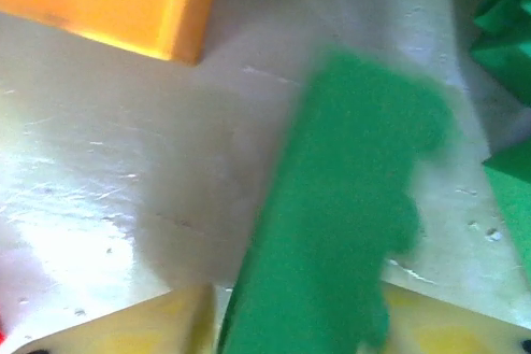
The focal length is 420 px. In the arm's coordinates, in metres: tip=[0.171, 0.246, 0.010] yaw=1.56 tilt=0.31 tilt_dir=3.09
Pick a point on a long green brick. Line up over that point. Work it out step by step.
Long green brick: at (333, 232)
Going straight down, the gripper lands at: (285, 301)
Error right in the image ≈ 0.009 m
Error up in the image ≈ 0.021 m
Image right, in the arm's axes = (cos(yaw), sin(yaw)) = (cos(1.56), sin(1.56)) = (0.011, 1.000)
Image up, in the arm's axes = (-sin(yaw), cos(yaw)) = (-1.000, 0.011)
Move = error right × image right + error up × image up = 0.009 × (0.011, 1.000) + 0.021 × (-1.000, 0.011) = (-0.021, 0.009) m
Target = tip + move = (0.171, 0.246) + (-0.021, 0.009) = (0.150, 0.255) m
Distance to move = √((-0.021)² + 0.009²) = 0.023 m
Lined up already (within 0.02 m)? 0.023 ≥ 0.02, so no
